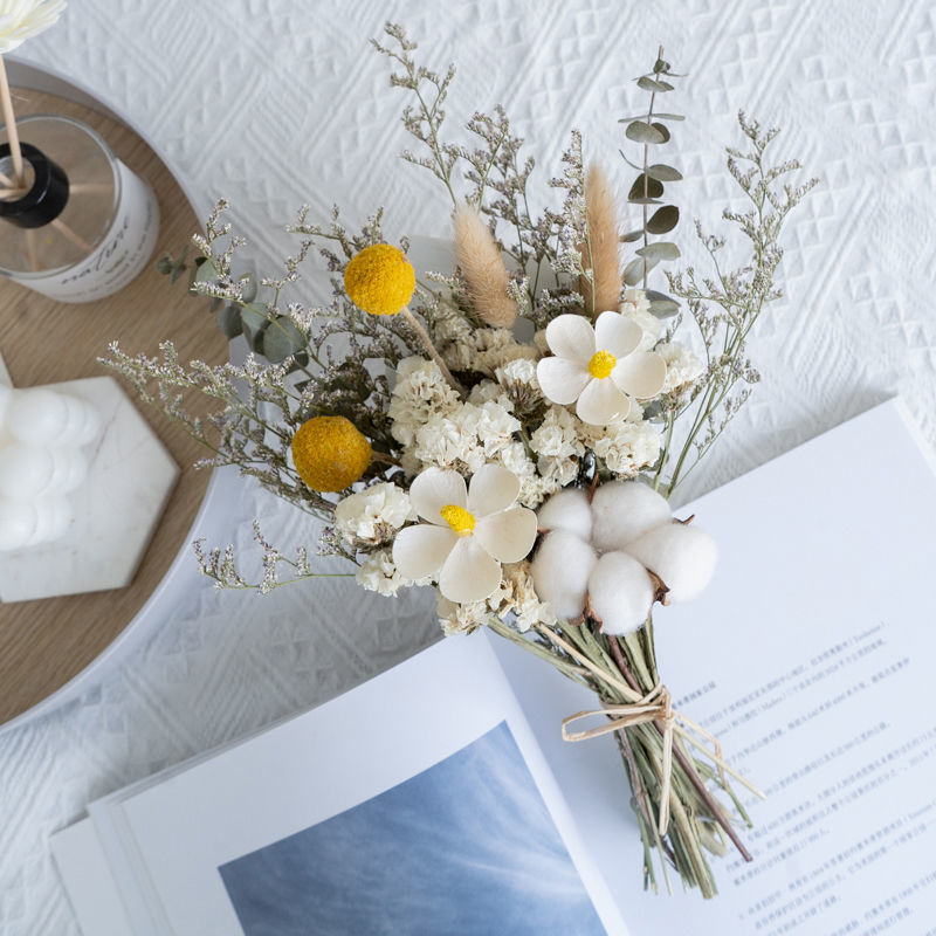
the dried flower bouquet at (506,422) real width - 0.266 metres
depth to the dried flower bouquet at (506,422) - 0.460 metres
